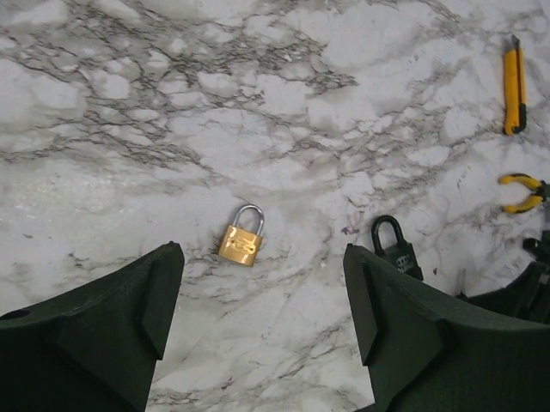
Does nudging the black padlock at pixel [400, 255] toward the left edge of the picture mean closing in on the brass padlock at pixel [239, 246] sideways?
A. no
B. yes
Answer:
B
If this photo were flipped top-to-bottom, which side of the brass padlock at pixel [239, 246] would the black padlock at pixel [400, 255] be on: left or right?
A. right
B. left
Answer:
A
